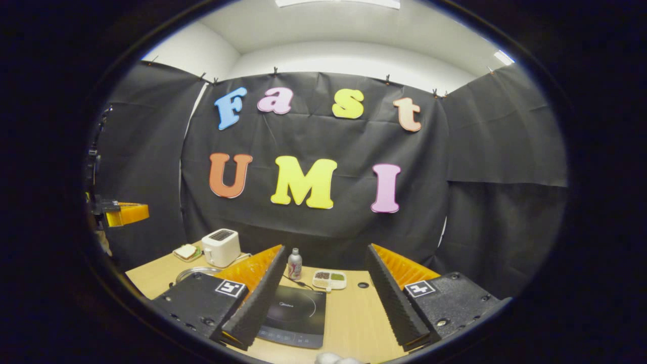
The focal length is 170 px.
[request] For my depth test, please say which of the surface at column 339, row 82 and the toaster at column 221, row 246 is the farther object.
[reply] The surface at column 339, row 82.
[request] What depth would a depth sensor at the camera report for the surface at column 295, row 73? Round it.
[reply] 40 inches.
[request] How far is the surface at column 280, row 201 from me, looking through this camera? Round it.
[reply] 35 inches.
